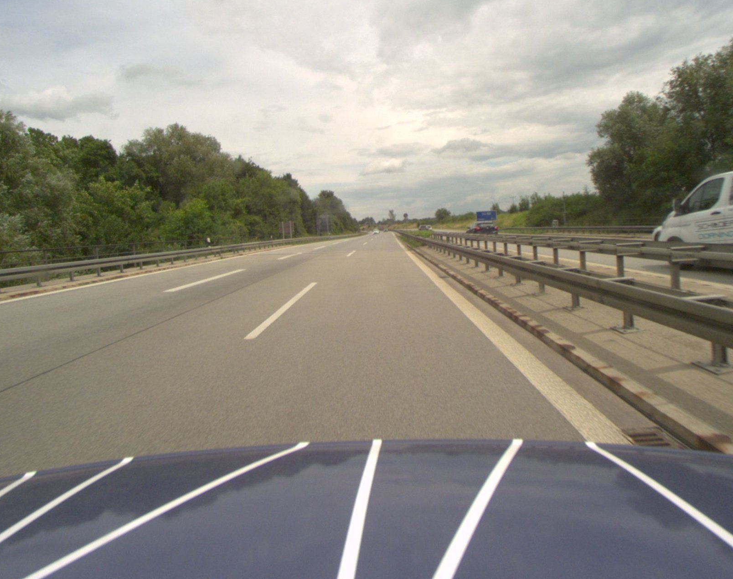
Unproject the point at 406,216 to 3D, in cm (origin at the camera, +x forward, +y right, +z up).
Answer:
(6689, 659, 1210)

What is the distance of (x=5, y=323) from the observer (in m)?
8.57

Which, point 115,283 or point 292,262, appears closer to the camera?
point 115,283

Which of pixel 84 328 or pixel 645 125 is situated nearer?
pixel 84 328

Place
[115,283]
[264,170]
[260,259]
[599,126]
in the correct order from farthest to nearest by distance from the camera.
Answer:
1. [264,170]
2. [599,126]
3. [260,259]
4. [115,283]

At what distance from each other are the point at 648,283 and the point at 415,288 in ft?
17.4

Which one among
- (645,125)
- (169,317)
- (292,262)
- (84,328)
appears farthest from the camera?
(645,125)

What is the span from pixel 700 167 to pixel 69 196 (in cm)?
4576

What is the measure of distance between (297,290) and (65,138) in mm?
66651

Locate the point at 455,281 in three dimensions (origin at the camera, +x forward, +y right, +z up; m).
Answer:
(11.72, 2.51, 0.27)

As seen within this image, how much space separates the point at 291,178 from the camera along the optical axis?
2881 inches

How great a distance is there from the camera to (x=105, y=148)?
4947cm

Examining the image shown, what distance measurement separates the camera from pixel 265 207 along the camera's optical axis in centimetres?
5131

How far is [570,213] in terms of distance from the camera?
1934 inches

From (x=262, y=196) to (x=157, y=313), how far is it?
45035 mm

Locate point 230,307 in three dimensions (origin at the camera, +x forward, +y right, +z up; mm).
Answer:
(9340, -2970, -345)

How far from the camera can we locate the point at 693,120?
93.6 feet

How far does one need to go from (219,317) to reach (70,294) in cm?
688

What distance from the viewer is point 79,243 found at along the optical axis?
104ft

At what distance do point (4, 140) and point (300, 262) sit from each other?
23483 mm

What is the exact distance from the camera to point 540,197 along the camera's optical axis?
70434mm

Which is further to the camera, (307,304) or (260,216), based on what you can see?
(260,216)

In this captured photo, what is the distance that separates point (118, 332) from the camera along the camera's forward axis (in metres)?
7.52
